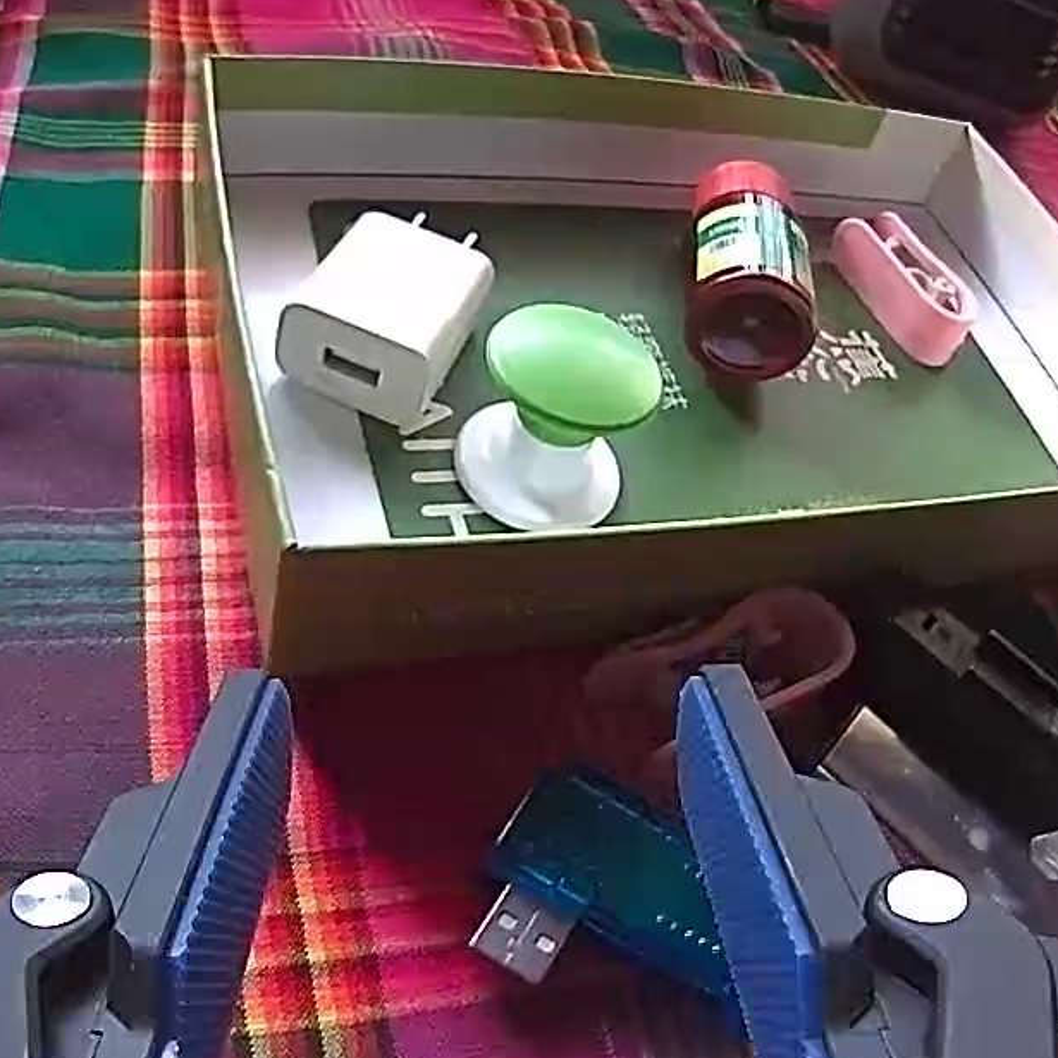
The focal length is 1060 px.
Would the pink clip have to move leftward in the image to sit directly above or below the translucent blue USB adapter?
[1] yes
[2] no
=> [1] yes
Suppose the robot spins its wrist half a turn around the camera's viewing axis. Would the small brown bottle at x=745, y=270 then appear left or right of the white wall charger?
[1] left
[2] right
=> [1] left
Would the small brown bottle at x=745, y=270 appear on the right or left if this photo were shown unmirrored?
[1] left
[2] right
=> [2] right
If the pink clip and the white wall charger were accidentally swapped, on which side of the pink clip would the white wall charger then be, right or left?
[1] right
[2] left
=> [1] right
